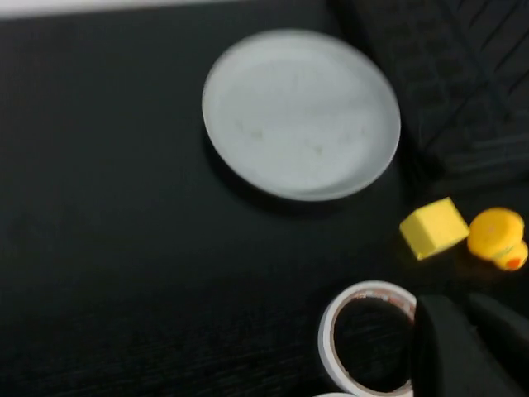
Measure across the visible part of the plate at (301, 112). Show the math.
Physical span ≈ 19.6 cm
Opposite edges: (202, 115), (399, 115)
Apparent span = 399 - 202 = 197 px
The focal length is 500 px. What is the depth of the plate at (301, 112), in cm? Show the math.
Distance from the camera = focal length × physical span / apparent span = 500 × 19.6 / 197 = 49.7 cm
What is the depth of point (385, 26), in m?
0.565
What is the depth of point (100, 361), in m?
0.374
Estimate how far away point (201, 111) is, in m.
0.492
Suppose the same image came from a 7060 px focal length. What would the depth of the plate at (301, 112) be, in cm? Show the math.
Distance from the camera = focal length × physical span / apparent span = 7060 × 19.6 / 197 = 702.4 cm
